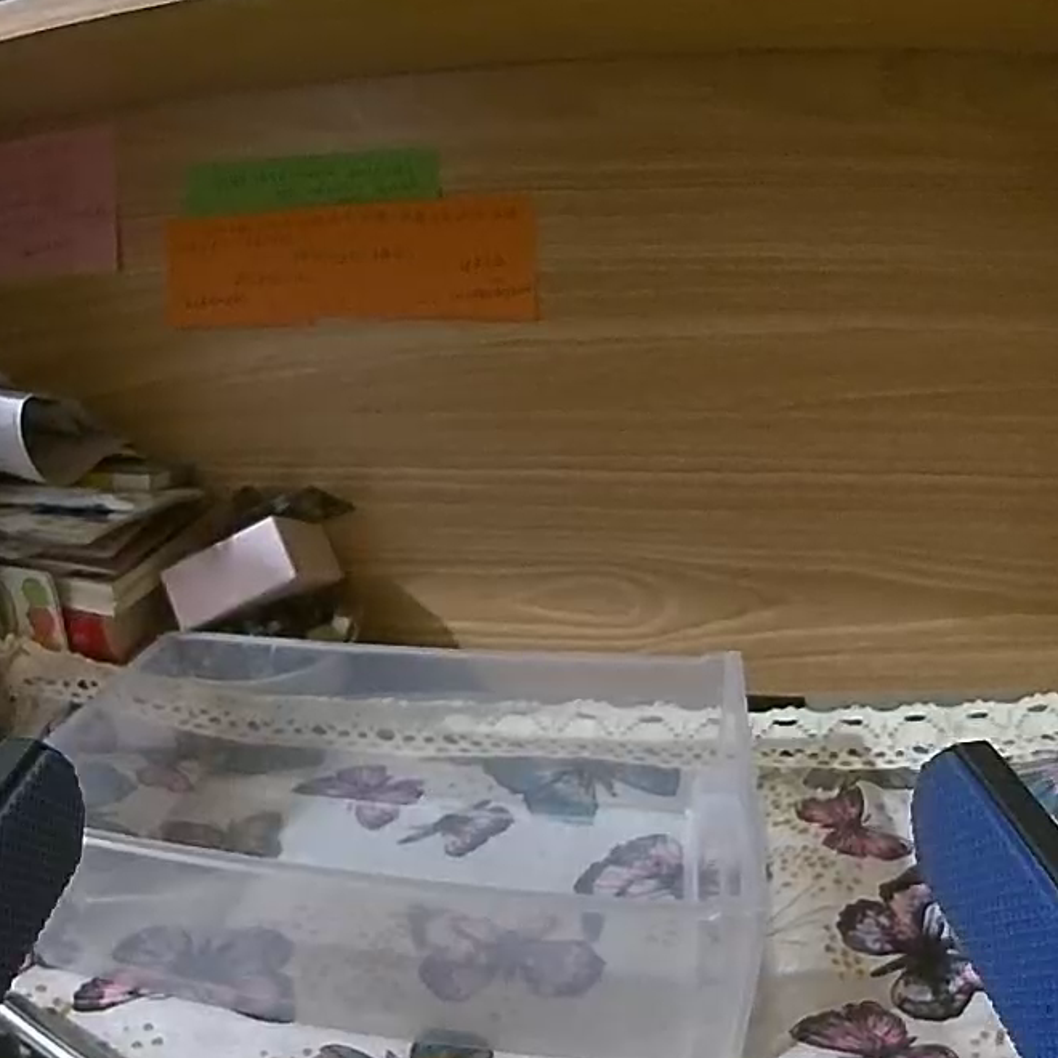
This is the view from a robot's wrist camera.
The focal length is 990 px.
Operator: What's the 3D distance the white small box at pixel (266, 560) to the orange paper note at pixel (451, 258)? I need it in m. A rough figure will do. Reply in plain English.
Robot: Approximately 0.18 m.
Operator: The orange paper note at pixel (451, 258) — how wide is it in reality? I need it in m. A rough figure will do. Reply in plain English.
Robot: Around 0.06 m, I'd say.
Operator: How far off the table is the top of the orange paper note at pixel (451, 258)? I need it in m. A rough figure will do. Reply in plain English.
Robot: Its top is 0.24 m up.
